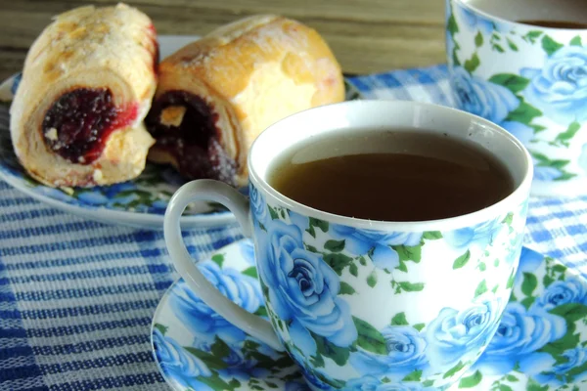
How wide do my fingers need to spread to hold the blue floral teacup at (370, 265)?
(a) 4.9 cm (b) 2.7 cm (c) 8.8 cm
(c)

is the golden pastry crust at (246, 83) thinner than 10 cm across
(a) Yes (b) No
(a)

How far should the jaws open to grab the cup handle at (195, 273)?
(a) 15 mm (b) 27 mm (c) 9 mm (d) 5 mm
(b)

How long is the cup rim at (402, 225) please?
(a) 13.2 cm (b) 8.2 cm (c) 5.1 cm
(b)

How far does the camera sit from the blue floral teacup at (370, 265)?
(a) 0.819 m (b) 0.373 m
(b)

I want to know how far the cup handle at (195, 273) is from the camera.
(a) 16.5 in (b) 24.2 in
(a)

